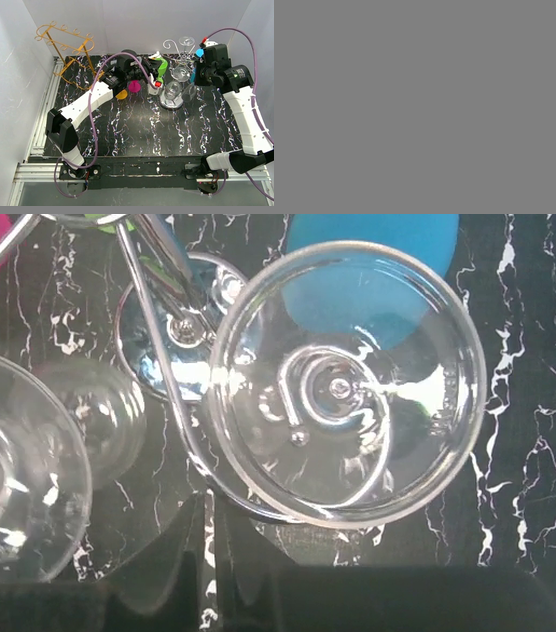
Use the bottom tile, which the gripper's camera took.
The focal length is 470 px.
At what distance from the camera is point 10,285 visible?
1.429 feet

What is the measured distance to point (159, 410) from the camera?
45.1 centimetres

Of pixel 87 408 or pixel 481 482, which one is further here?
pixel 481 482

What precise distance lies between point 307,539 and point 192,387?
18.7 cm

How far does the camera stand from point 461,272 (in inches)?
18.50

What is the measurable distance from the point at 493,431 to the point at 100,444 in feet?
1.257

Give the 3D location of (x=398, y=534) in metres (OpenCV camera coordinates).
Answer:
(0.116, 0.109, 0.473)

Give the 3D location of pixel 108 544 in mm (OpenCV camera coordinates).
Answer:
(-171, 122, 451)

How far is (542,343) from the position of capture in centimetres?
47.7

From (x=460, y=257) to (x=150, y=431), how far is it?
33.7 cm

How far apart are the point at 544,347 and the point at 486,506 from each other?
15.9 cm

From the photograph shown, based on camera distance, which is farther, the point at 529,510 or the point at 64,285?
the point at 529,510

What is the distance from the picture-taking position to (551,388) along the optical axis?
0.479 m

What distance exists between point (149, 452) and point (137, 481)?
3.2 centimetres

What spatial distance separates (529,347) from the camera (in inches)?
18.75

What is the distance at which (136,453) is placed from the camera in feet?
1.477

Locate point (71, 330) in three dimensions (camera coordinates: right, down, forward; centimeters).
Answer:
(-20.4, -9.2, 44.2)

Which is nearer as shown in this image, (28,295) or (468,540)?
(28,295)

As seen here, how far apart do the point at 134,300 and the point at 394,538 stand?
0.343 meters

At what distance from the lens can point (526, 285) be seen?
0.474 m

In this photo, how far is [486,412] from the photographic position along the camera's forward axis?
1.559 ft
